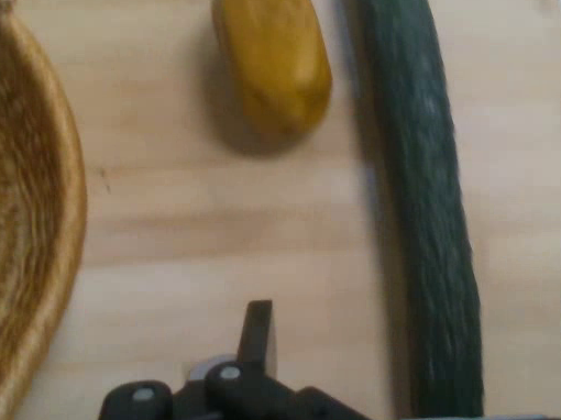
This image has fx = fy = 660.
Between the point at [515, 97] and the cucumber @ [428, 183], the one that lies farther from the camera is the point at [515, 97].
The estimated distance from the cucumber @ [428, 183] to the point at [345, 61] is 0.101 m.
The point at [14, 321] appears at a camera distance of 0.336 m.
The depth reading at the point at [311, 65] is 0.328 m.
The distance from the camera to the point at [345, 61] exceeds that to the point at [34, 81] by 0.099 m.
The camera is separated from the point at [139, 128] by 0.375 m.
